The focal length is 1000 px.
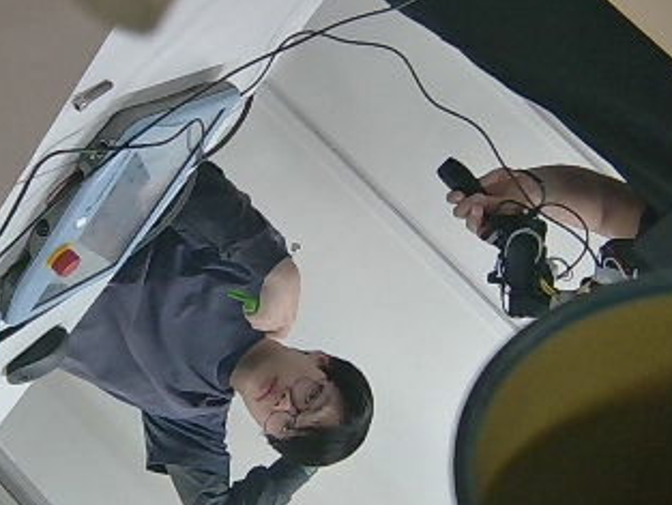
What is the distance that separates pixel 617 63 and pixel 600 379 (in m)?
1.216

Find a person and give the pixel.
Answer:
(220, 362)

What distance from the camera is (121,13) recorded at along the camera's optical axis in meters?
0.079

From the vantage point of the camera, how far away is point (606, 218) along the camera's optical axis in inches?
58.04

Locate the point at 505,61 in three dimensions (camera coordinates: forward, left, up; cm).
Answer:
(138.6, -22.7, 25.8)

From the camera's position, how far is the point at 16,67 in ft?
1.401

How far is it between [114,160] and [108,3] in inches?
33.64

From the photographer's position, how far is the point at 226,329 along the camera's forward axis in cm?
165.1

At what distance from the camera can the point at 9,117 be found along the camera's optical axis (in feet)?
1.515

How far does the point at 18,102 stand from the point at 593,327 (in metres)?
0.362

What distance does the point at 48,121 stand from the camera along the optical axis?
1.643ft

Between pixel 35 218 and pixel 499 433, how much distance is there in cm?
81.0

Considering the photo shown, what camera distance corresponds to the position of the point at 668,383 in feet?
0.542

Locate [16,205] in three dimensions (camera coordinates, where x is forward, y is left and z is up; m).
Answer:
(0.871, 0.286, 0.043)

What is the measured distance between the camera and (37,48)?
43.0 cm
